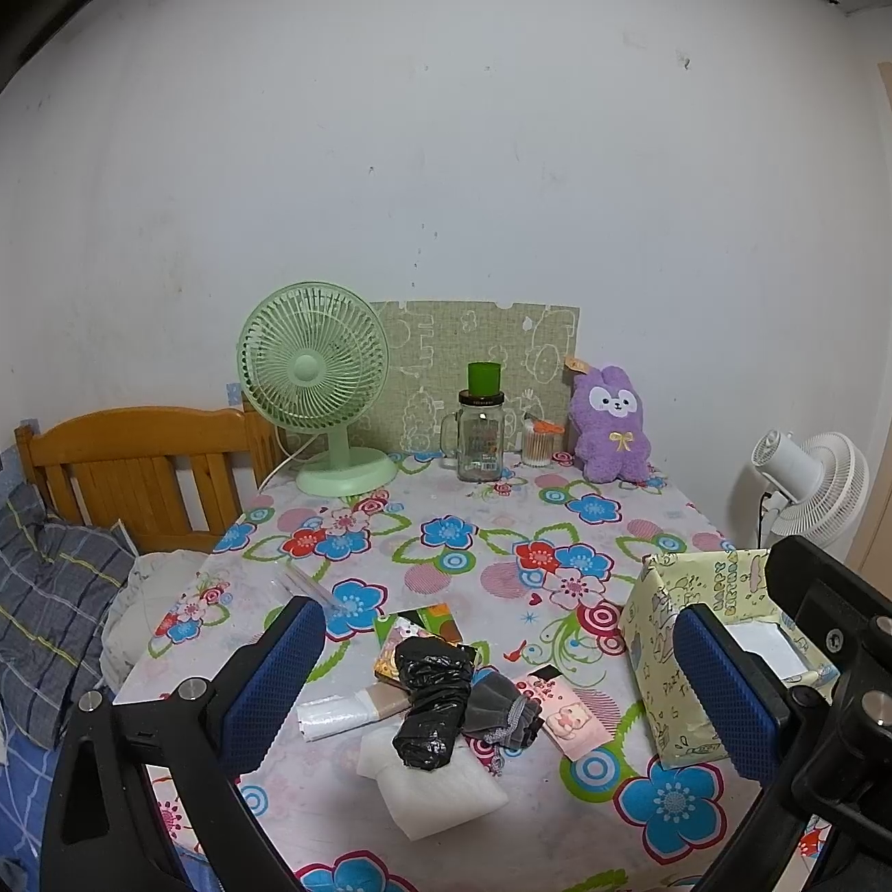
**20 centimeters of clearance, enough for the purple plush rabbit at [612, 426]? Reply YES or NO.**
YES

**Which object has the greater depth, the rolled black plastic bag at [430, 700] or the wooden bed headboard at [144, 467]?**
The wooden bed headboard

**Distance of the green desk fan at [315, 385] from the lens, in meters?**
0.50 meters

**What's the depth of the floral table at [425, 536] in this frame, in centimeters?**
53 centimeters

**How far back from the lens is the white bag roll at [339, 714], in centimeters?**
27 centimeters

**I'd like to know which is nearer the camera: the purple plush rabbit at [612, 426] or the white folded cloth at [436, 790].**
The white folded cloth

